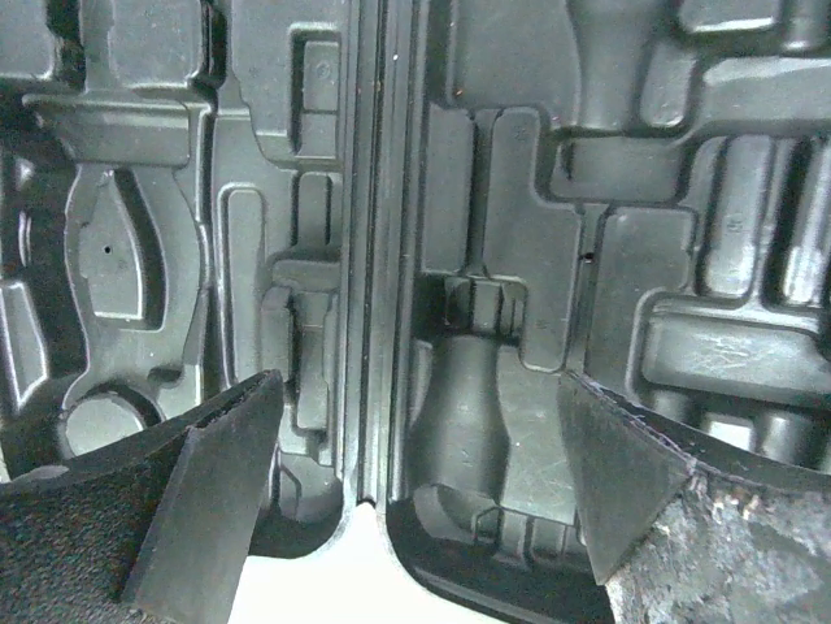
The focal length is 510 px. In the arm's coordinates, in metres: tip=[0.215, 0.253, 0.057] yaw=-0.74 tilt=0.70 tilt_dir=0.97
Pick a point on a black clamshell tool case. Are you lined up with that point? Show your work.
Black clamshell tool case: at (471, 267)
Going straight down, the gripper lands at: (427, 357)
Offset right in the image ≈ 0.014 m
Offset up in the image ≈ 0.032 m
Image right, in the arm's axes = (cos(yaw), sin(yaw)) = (cos(-0.74), sin(-0.74)) = (0.738, -0.674)
Image up, in the arm's axes = (-sin(yaw), cos(yaw)) = (0.674, 0.738)
Move = offset right × image right + offset up × image up = 0.014 × (0.738, -0.674) + 0.032 × (0.674, 0.738) = (0.032, 0.014) m
Goal = tip + move = (0.215, 0.253) + (0.032, 0.014) = (0.247, 0.267) m
Length of the move = √(0.032² + 0.014²) = 0.035 m
Lined up (within 0.02 m)? 0.035 ≥ 0.02, so no
